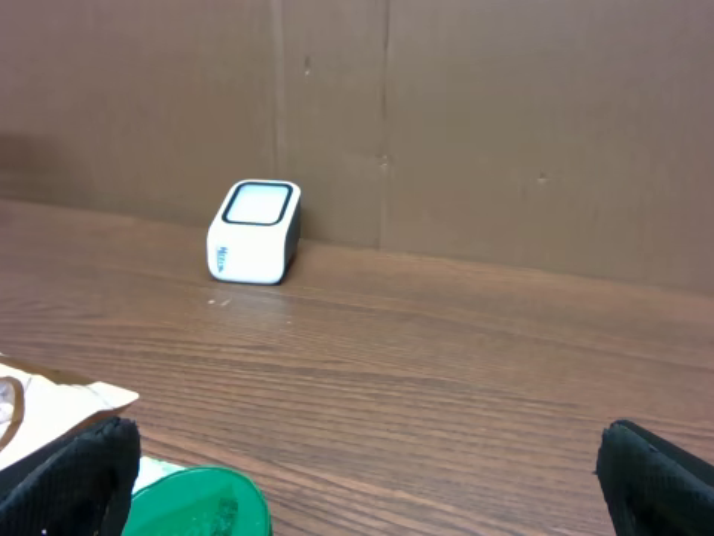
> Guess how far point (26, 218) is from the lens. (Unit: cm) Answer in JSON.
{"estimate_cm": 74.4}
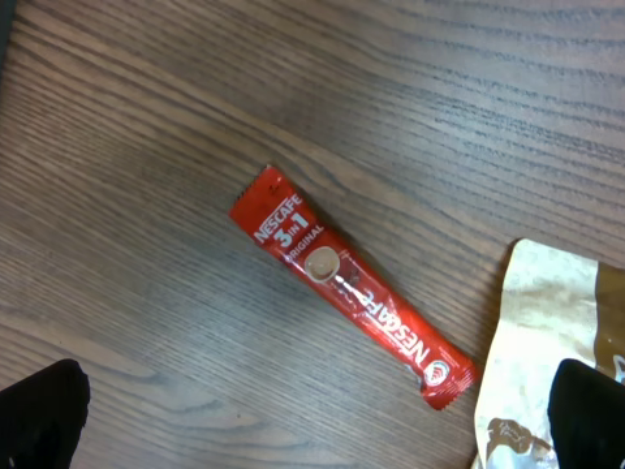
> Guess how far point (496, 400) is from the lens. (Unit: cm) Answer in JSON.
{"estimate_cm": 22.5}
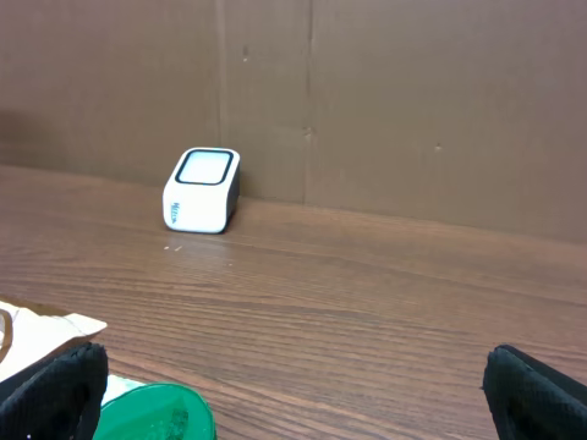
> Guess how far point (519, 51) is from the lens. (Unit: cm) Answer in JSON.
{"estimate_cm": 48.1}
